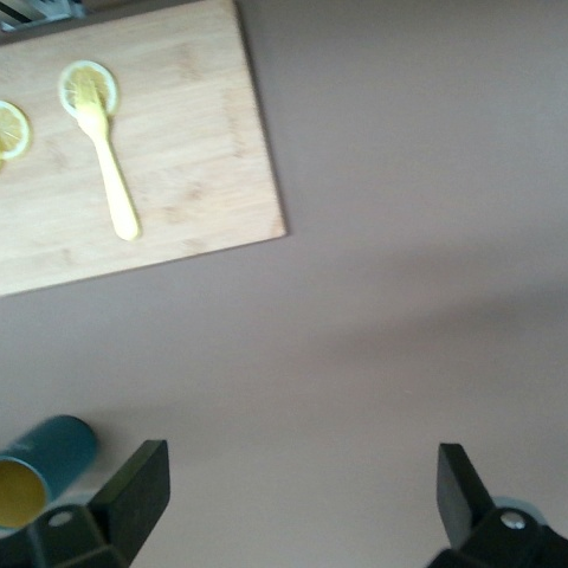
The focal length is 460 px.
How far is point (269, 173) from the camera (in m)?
0.471
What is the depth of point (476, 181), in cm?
48.4
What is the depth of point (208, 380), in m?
0.524
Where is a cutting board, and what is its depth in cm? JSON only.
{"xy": [122, 165], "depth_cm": 47.1}
